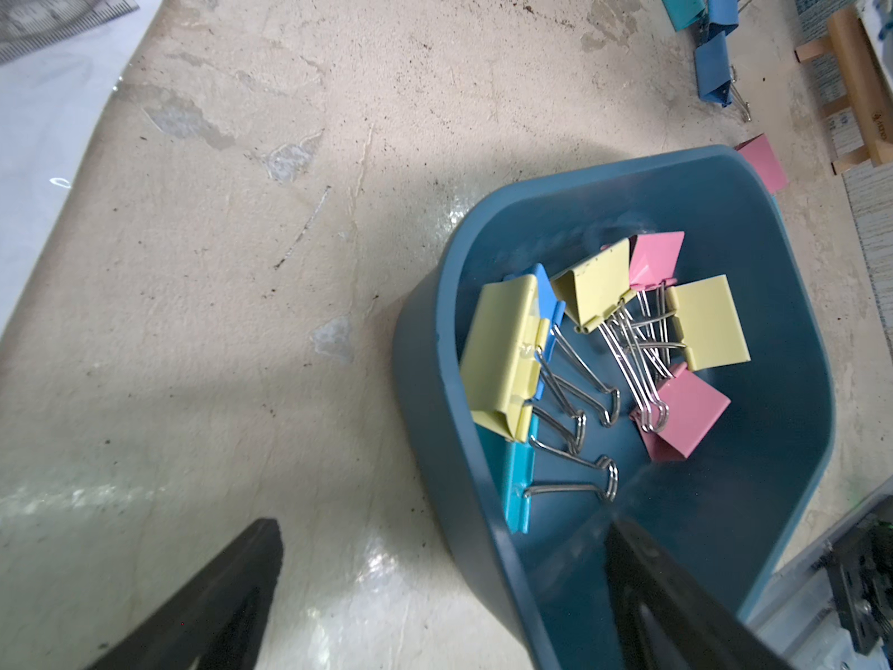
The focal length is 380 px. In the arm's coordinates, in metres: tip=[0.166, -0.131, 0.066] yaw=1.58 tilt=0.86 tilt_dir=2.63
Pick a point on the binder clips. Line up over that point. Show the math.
Binder clips: pixel (501, 353)
Going straight down, the gripper lands at: (384, 503)
Offset right in the picture ≈ 0.027 m
Offset up in the picture ≈ 0.049 m
Picture right, in the arm's axes = (cos(yaw), sin(yaw)) = (cos(1.58), sin(1.58)) = (-0.009, 1.000)
Picture up, in the arm's axes = (-sin(yaw), cos(yaw)) = (-1.000, -0.009)
Move = offset right × picture right + offset up × picture up = 0.027 × (-0.009, 1.000) + 0.049 × (-1.000, -0.009) = (-0.049, 0.027) m
Goal = tip + move = (0.166, -0.131) + (-0.049, 0.027) = (0.117, -0.104) m
Length of the move = √((-0.049)² + 0.027²) = 0.056 m
Lined up already (within 0.02 m)? 0.056 ≥ 0.02, so no
